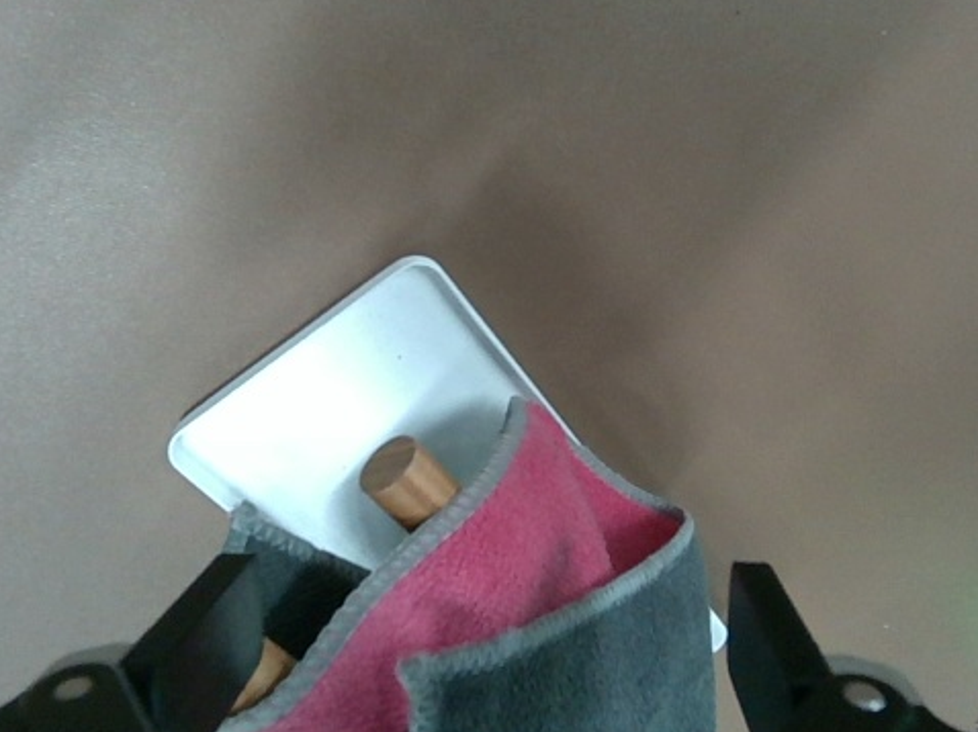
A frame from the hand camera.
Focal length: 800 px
The cloth located at [500, 626]: offset from the fingertips, in the hand frame?
Answer:
right: 0.1cm; down: 0.5cm; forward: 0.2cm
